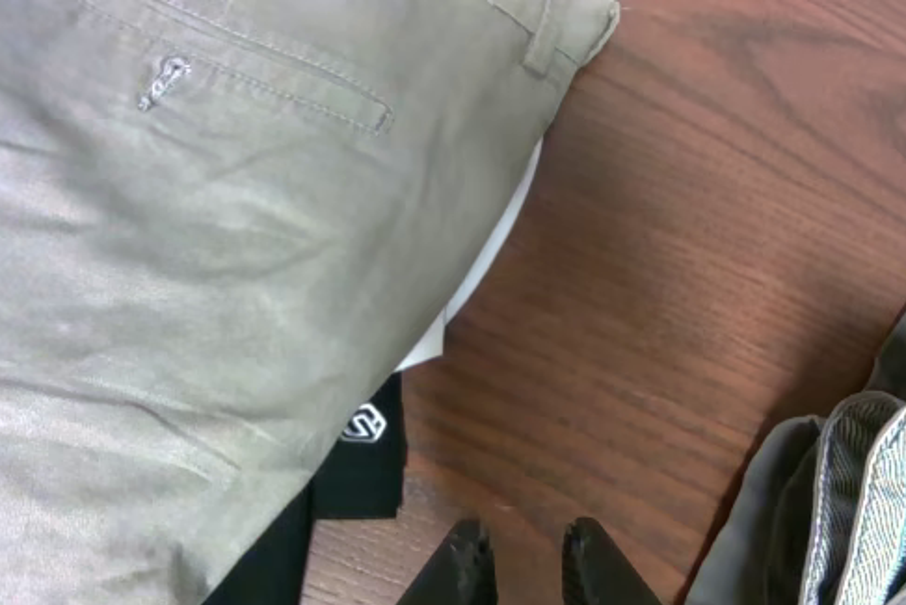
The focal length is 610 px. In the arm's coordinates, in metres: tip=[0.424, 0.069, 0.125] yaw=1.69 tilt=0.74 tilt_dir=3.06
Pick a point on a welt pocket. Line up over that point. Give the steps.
Welt pocket: pixel (278, 73)
Going straight down, the gripper lands at: (459, 521)
Gap right in the image ~ -0.073 m
Gap up in the image ~ 0.150 m
Image right, in the arm's axes = (cos(yaw), sin(yaw)) = (cos(1.69), sin(1.69)) = (-0.119, 0.993)
Image up, in the arm's axes = (-sin(yaw), cos(yaw)) = (-0.993, -0.119)
Move = gap right * image right + gap up * image up = -0.073 * (-0.119, 0.993) + 0.150 * (-0.993, -0.119) = (-0.140, -0.090) m
Target = tip + move = (0.424, 0.069) + (-0.140, -0.090) = (0.284, -0.021) m
Distance to move = sqrt((-0.140)**2 + (-0.090)**2) = 0.166 m
Lined up before moving (within 0.02 m)? 0.166 >= 0.02, so no
